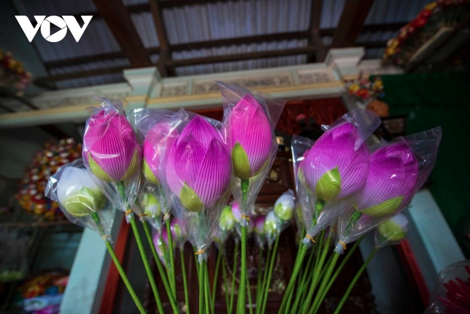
> Tell me how far it is between the green flower stem at column 171, row 259 and the green sepal at column 383, row 207.
[a] 5.6 inches [b] 11.3 inches
[b] 11.3 inches
> Check the length of the clear plastic wrapping at column 197, row 179.
[a] 11.0 inches [b] 6.9 inches [c] 2.7 inches [d] 4.3 inches
[b] 6.9 inches
> For the green flower stem at column 171, row 259 and the clear plastic wrapping at column 197, row 179, whose distance to the camera is larger?
[a] the green flower stem [b] the clear plastic wrapping
[a] the green flower stem
